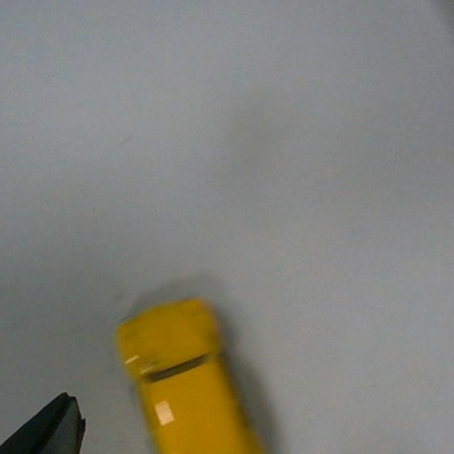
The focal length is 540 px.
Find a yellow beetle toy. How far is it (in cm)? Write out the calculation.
Pixel: (192, 413)
Opposite edges: (150, 430), (239, 399)
Apparent size = √((239 - 150)² + (430 - 399)²) = 94 px
Physical size ≈ 4.3 cm
Depth = focal length · physical size / apparent size = 540 · 4.3 / 94 = 24.7 cm
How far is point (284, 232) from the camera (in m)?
0.296
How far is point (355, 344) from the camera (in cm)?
27.3
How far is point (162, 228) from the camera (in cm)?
29.4
